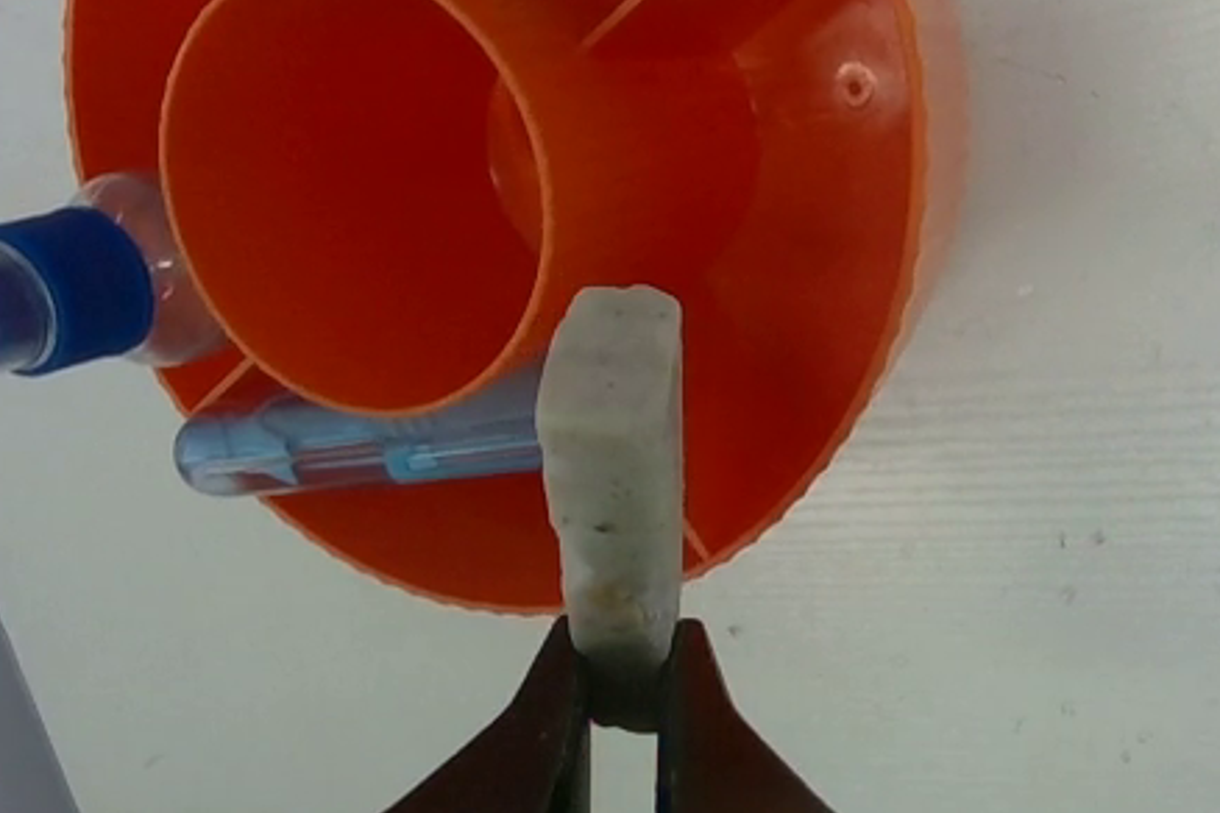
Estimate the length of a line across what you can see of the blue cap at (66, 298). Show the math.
Actual size ≈ 2.1 cm
Opposite edges: (44, 214), (83, 360)
Apparent size = √((83 - 44)² + (360 - 214)²) = 151 px
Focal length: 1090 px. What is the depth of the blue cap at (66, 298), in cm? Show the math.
Depth = focal length · actual size / apparent size = 1090 · 2.1 / 151 = 15.2 cm
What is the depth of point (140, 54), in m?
0.187
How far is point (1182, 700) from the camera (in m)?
0.255
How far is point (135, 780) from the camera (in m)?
0.405
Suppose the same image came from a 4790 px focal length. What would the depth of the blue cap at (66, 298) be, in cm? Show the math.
Depth = focal length · actual size / apparent size = 4790 · 2.1 / 151 = 66.6 cm
